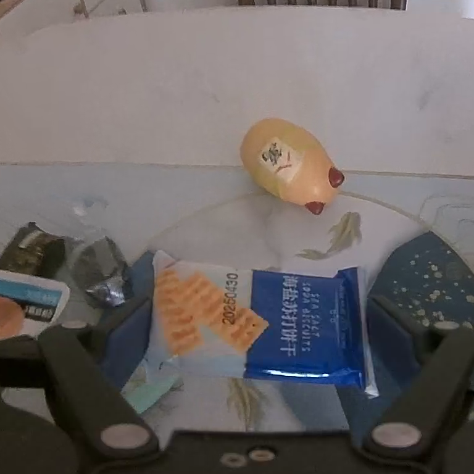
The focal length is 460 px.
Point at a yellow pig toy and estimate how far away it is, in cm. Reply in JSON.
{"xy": [284, 157], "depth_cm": 29.2}
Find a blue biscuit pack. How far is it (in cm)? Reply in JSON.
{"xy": [219, 321], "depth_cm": 13.0}
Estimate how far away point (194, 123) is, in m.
0.402
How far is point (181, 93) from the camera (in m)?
0.438
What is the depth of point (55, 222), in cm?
33.4
